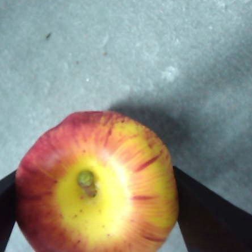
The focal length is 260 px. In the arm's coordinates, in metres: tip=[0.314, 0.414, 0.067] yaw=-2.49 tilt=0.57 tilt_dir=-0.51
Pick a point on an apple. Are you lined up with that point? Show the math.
Apple: pixel (96, 181)
Going straight down, the gripper lands at: (97, 176)
Offset right in the image: about 0.007 m
Offset up in the image: about 0.001 m
Image right, in the arm's axes = (cos(yaw), sin(yaw)) = (cos(-2.49), sin(-2.49)) = (-0.795, -0.606)
Image up, in the arm's axes = (-sin(yaw), cos(yaw)) = (0.606, -0.795)
Move = offset right * image right + offset up * image up = 0.007 * (-0.795, -0.606) + 0.001 * (0.606, -0.795) = (-0.005, -0.005) m
Target = tip + move = (0.314, 0.414) + (-0.005, -0.005) = (0.309, 0.409) m
Length of the move = sqrt((-0.005)^2 + (-0.005)^2) = 0.007 m
Lined up (within 0.02 m)? 0.007 < 0.02, so yes
